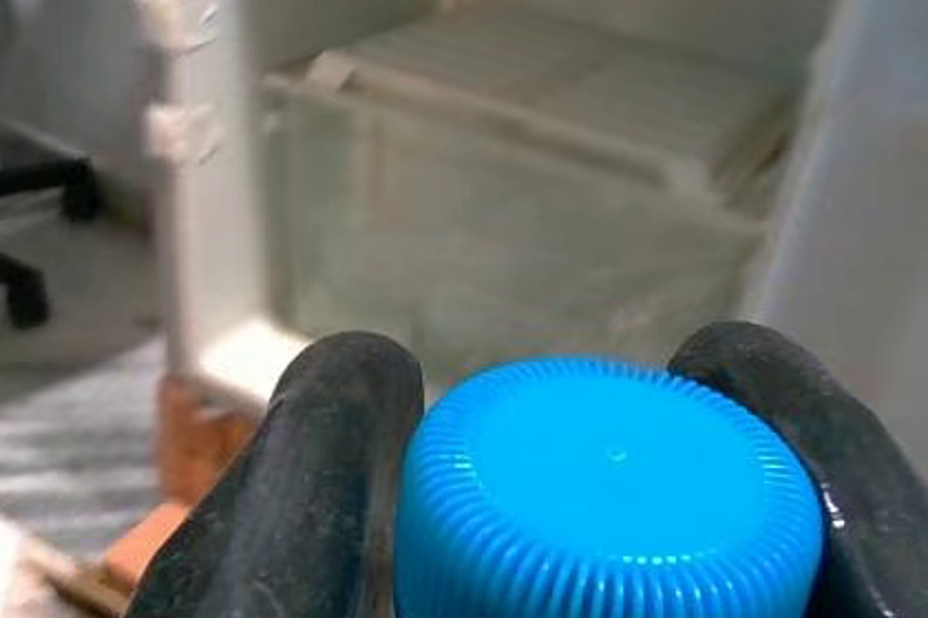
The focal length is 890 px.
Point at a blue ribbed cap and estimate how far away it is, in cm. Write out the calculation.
Pixel: (606, 546)
Endpoints: (398, 525), (803, 606)
Span in pixels = sqrt((803 - 398)^2 + (606 - 525)^2) = 413 px
Physical span: about 3.0 cm
Depth = focal length * physical span / span in pixels = 890 * 3.0 / 413 = 6.5 cm
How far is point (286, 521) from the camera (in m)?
0.061
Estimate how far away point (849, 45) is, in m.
0.287
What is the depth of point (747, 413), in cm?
7.2
